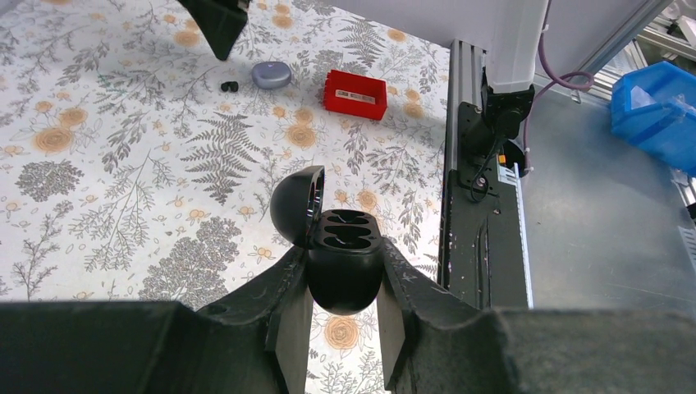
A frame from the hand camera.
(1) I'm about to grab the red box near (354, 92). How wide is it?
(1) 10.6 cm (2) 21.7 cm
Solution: 1
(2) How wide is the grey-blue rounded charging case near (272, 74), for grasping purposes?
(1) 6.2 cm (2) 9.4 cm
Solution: 1
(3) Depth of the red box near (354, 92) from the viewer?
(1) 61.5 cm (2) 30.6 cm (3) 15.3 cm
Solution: 1
